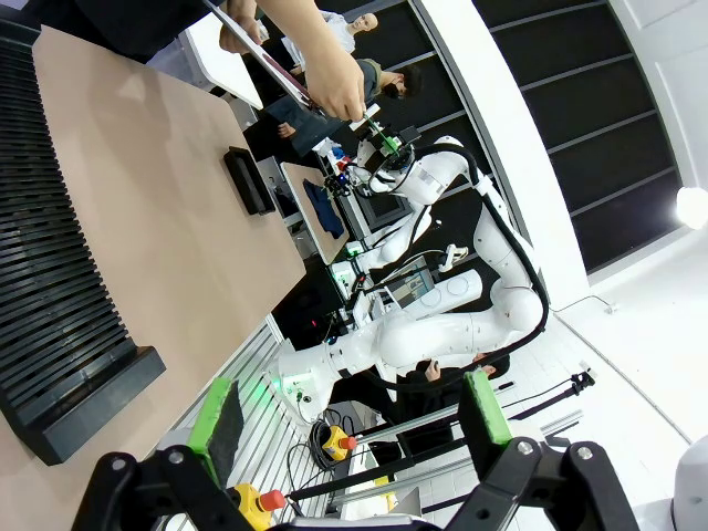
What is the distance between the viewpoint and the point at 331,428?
1.12 meters

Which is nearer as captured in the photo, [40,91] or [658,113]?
[40,91]

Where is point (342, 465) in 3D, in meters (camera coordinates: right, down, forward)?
(-0.034, 0.586, 1.119)

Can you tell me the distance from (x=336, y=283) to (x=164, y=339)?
62.82 inches

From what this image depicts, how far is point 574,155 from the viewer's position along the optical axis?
4.46m

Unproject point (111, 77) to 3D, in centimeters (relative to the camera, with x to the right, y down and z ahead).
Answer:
(-41.0, -32.7, 53.4)

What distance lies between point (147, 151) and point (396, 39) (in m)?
4.70

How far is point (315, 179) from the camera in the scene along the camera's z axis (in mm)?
2683

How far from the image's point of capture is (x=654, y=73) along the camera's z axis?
3836 millimetres

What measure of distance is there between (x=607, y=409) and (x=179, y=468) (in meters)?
3.54

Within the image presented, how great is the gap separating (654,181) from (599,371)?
3144mm

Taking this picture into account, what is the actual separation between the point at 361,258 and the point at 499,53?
3560 mm

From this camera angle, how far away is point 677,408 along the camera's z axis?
2.19 m

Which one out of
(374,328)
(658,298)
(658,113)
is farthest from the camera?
(658,113)

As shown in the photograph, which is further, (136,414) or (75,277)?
(136,414)

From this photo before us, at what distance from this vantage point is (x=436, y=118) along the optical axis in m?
4.63

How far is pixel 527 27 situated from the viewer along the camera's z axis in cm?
406.6

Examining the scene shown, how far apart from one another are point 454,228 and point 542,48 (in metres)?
2.67

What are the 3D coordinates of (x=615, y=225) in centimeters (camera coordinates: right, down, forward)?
(356.4, -63.1, 462.6)

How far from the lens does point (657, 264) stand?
4.19 m

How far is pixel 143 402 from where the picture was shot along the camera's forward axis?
0.39 meters

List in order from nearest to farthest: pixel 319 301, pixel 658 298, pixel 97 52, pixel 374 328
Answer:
pixel 97 52 → pixel 374 328 → pixel 319 301 → pixel 658 298

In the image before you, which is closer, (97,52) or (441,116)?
(97,52)
